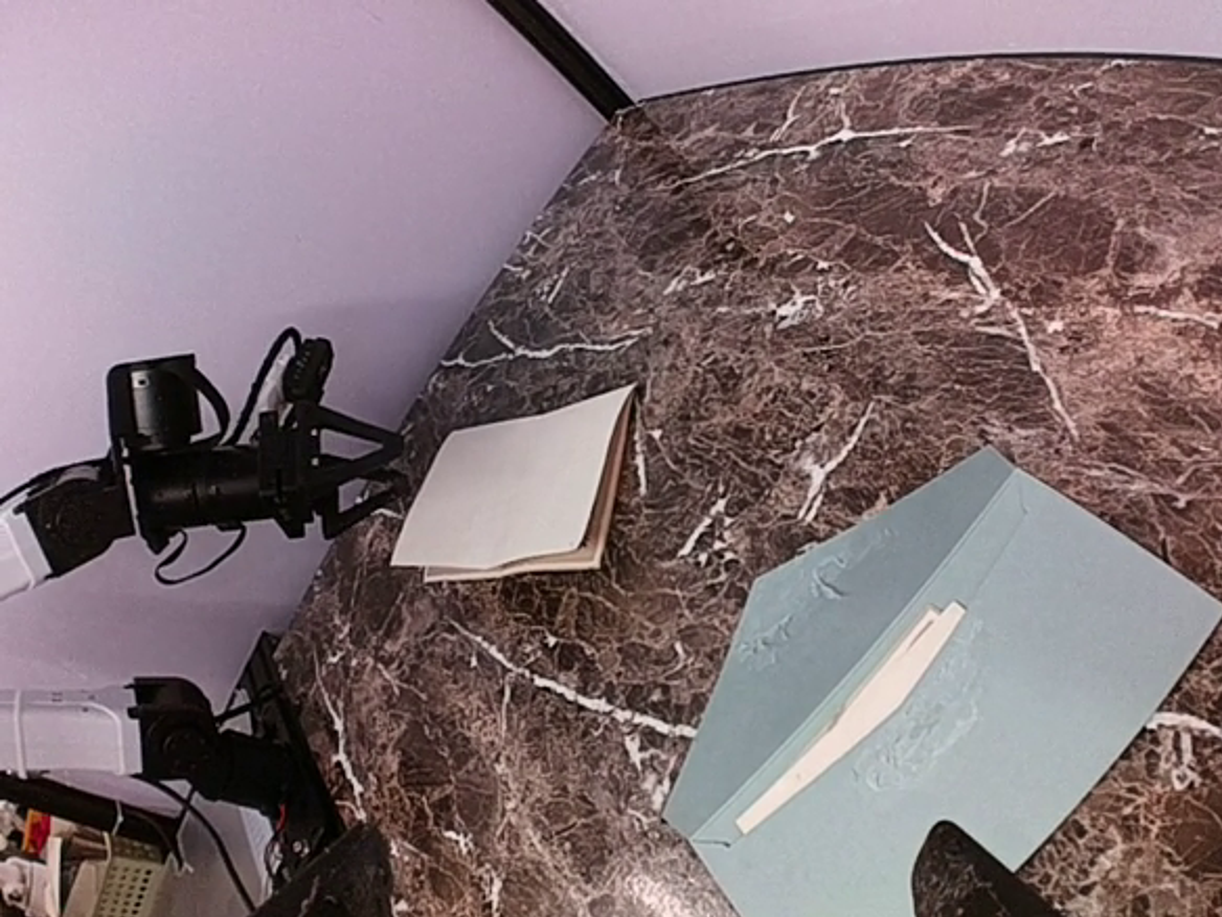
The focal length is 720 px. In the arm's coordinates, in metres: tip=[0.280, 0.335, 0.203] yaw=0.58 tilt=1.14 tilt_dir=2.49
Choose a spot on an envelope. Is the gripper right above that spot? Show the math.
Envelope: pixel (1068, 633)
Going straight down, the gripper lands at: (959, 877)
Offset right in the image ≈ 0.057 m
Offset up in the image ≈ 0.082 m
Image right, in the arm's axes = (cos(yaw), sin(yaw)) = (cos(0.58), sin(0.58)) = (0.836, 0.548)
Image up, in the arm's axes = (-sin(yaw), cos(yaw)) = (-0.548, 0.836)
Move = offset right × image right + offset up × image up = 0.057 × (0.836, 0.548) + 0.082 × (-0.548, 0.836) = (0.003, 0.100) m
Target = tip + move = (0.280, 0.335) + (0.003, 0.100) = (0.283, 0.435) m
Length of the move = √(0.003² + 0.100²) = 0.100 m
Lined up (within 0.02 m)? 0.100 ≥ 0.02, so no
